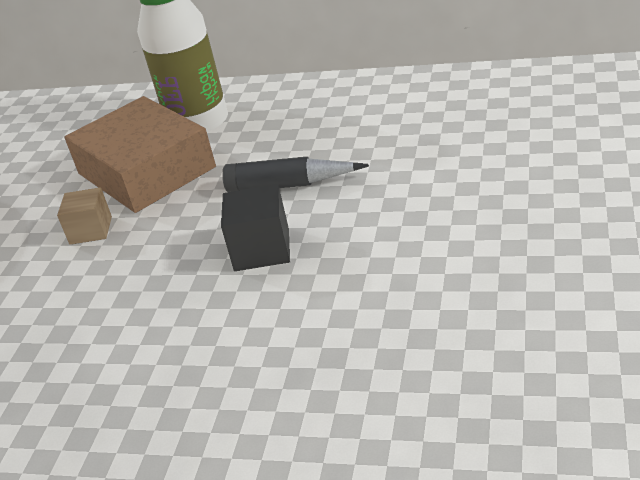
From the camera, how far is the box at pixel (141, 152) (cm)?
Approximately 57.2 cm.
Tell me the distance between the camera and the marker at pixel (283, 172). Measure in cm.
Approximately 55.7 cm.
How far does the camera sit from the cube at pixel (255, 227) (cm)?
Approximately 49.4 cm.
